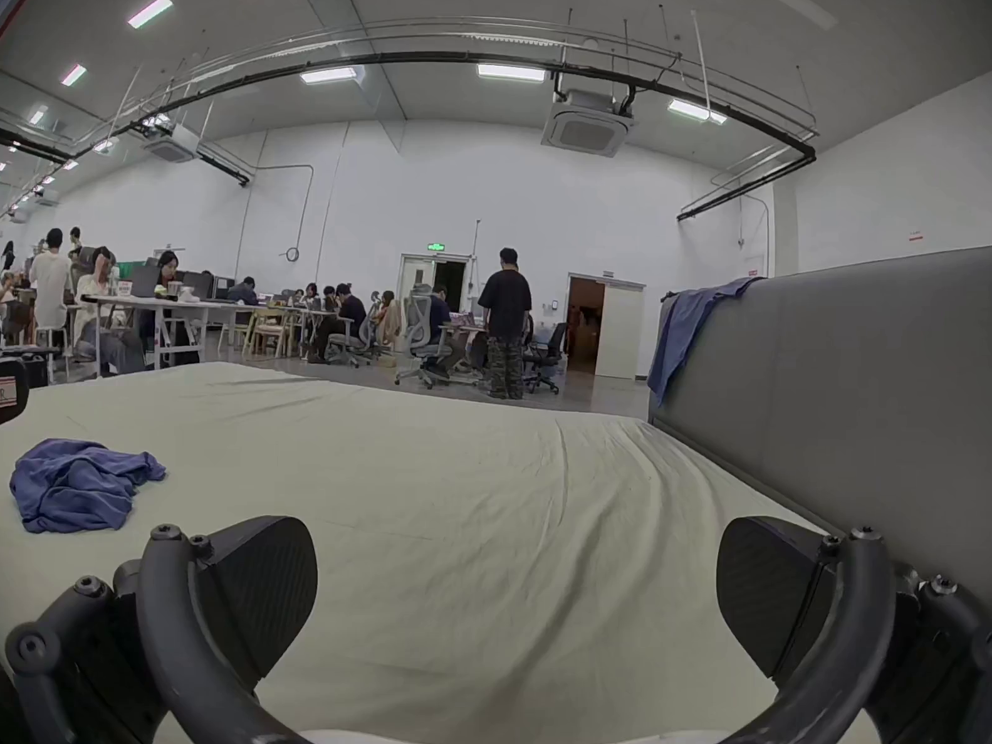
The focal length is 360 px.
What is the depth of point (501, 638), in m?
0.28
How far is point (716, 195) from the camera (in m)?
7.16
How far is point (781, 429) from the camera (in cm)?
61.9
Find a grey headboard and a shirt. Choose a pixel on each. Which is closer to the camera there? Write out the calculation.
Grey headboard: at (818, 364), depth ≈ 54.1 cm
Shirt: at (509, 294), depth ≈ 375.5 cm
Compare the depths: 54.1 < 375.5
Closer: grey headboard
